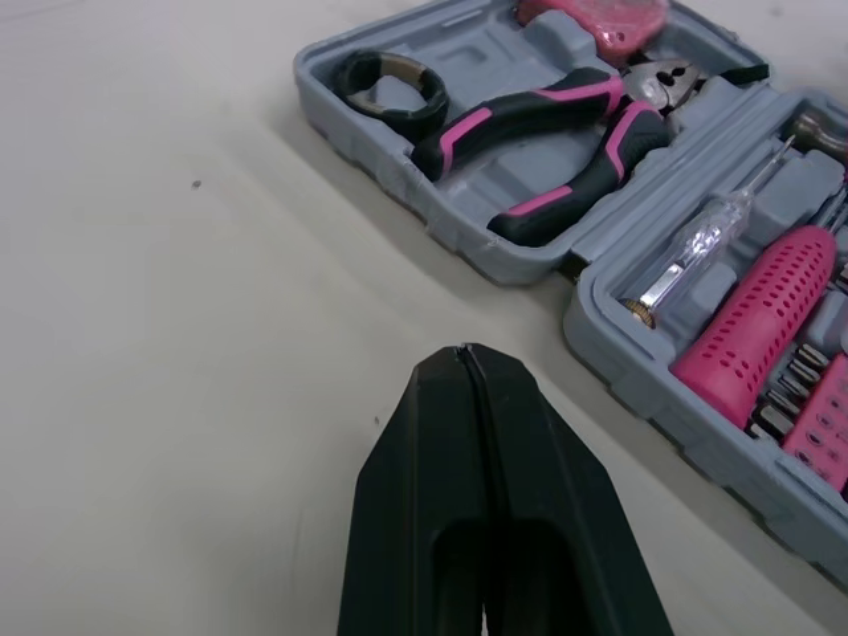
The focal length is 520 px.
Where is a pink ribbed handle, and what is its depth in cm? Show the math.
Location: (725, 367)
Edge pixels: (735, 291), (792, 337)
Apparent size = sqrt((792 - 735)**2 + (337 - 291)**2) = 73 px
True size ~ 2.1 cm
Depth = focal length * true size / apparent size = 520 * 2.1 / 73 = 15.0 cm
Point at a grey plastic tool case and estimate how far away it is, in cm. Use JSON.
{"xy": [486, 58], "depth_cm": 21.0}
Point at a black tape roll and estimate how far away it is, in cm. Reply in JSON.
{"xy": [358, 73], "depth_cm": 18.7}
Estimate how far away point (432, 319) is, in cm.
14.6
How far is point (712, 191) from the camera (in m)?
0.17
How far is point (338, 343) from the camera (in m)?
0.14
